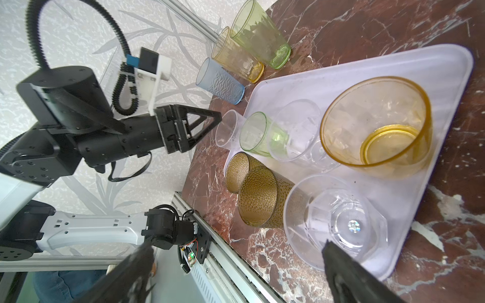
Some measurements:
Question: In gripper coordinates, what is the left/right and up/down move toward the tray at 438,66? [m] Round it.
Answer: Move 0.23m right and 0.08m up.

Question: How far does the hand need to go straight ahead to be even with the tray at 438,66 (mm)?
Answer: Approximately 157mm.

